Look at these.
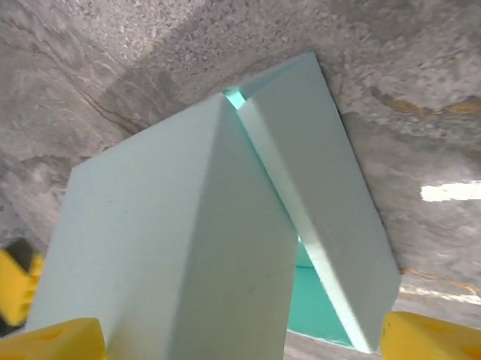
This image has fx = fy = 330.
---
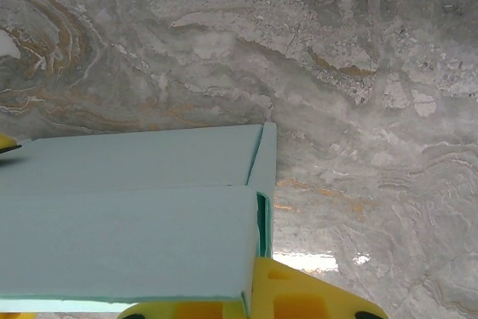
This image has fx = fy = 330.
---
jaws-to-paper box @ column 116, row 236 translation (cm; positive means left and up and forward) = [+3.2, +1.9, -0.5]
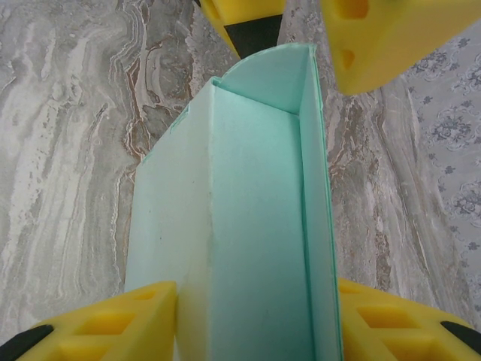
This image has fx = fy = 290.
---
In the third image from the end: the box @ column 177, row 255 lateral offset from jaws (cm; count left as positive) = +1.7
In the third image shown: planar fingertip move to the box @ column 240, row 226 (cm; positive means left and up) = [+0.1, +2.6]
